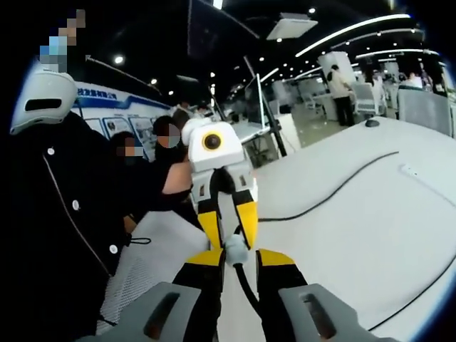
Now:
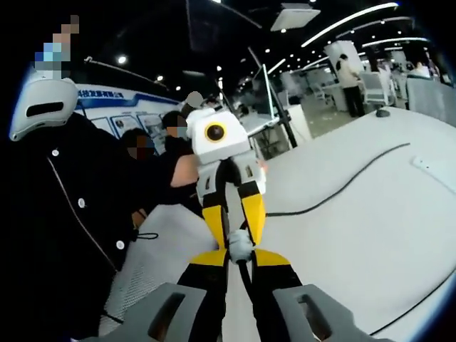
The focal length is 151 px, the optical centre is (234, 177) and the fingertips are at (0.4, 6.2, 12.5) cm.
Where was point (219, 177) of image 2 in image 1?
[212, 185]
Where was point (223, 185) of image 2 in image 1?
[216, 193]
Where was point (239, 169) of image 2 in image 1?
[232, 178]
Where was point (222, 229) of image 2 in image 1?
[218, 234]
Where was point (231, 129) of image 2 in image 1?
[227, 139]
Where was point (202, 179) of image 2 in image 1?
[196, 186]
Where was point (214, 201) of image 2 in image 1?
[209, 207]
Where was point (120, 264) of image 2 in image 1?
[114, 269]
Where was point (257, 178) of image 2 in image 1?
[251, 187]
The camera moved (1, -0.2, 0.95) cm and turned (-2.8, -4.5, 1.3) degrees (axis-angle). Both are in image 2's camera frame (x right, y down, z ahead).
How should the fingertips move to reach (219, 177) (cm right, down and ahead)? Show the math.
Match in image 1: (212, 185)
Lens distortion: small
Without the rotation = (212, 185) rotated by (2.8, 4.5, -1.3) degrees = (224, 178)
Parallax in x = 224 − 219 = 5 px, too small to triangulate
Depth ≈ 18.9 cm
Right of the camera = (x − centre x) × depth / focal length = (219 − 234) × 18.9 / 151 = -1.9 cm
Down from the camera = (y − centre y) × depth / focal length = (177 − 177) × 18.9 / 151 = 0.0 cm
From the fingertips = (right, down, depth) − fingertips = (-1.9, 0.0, 18.9) − (0.4, 6.2, 12.5) = (-2.3, -6.2, 6.4) cm
Between the fingers? no
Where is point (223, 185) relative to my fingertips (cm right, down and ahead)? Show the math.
Match in image 1: (216, 193)
Lens distortion: small
Without the rotation = (216, 193) rotated by (2.8, 4.5, -1.3) degrees = (228, 186)
Parallax in x = 228 − 223 = 5 px, too small to triangulate
Depth ≈ 19.2 cm
Right of the camera = (x − centre x) × depth / focal length = (223 − 234) × 19.2 / 151 = -1.4 cm
Down from the camera = (y − centre y) × depth / focal length = (185 − 177) × 19.2 / 151 = 1.0 cm
From the fingertips = (right, down, depth) − fingertips = (-1.4, 1.0, 19.2) − (0.4, 6.2, 12.5) = (-1.8, -5.2, 6.7) cm
Between the fingers? no
